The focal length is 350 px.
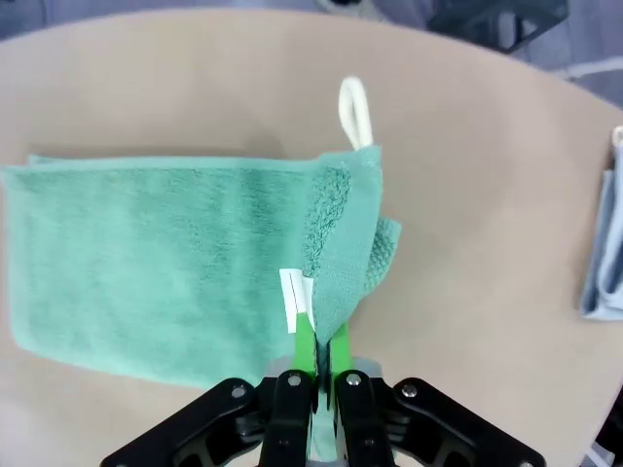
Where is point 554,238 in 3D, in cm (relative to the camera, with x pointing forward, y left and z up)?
(27.5, -22.5, 0.2)

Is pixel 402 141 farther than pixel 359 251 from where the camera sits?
Yes

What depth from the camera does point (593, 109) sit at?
251 millimetres

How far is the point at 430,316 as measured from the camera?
0.28m

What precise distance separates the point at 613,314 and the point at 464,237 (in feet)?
0.80

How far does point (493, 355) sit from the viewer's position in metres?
0.30

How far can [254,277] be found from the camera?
0.803 feet

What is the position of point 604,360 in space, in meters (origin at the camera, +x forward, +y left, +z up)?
(0.333, -0.389, -0.160)

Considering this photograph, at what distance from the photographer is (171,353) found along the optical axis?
0.26 m

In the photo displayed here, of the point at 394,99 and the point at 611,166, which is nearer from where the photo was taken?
the point at 394,99

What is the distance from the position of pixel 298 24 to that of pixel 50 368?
14.15 inches

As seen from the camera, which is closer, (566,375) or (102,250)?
(102,250)

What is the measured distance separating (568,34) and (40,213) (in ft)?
6.07

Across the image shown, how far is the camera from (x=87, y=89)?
20.3 cm

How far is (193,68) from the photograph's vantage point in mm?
211

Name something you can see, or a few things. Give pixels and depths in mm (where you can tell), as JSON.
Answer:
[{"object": "small white tag", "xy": [291, 300]}, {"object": "green towel", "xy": [156, 263], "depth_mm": 235}]

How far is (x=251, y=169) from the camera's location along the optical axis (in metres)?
0.22

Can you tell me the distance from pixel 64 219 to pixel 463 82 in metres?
0.32
